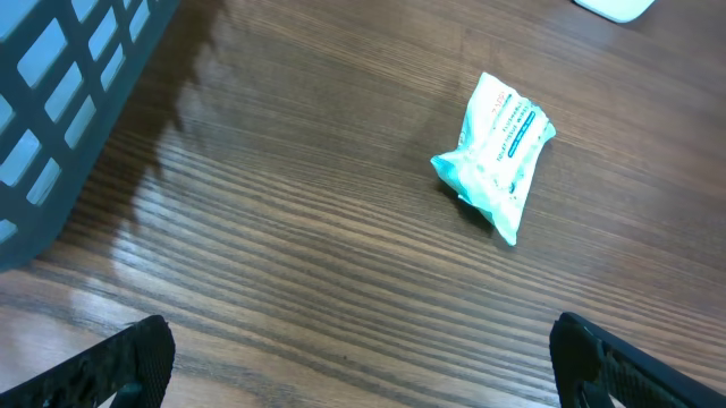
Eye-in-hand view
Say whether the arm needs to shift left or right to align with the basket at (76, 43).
left
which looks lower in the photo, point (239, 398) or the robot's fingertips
point (239, 398)
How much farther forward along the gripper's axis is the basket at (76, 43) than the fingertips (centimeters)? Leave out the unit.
9.5
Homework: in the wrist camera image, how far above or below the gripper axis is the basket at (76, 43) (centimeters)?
6.6 up
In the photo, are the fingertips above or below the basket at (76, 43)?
below
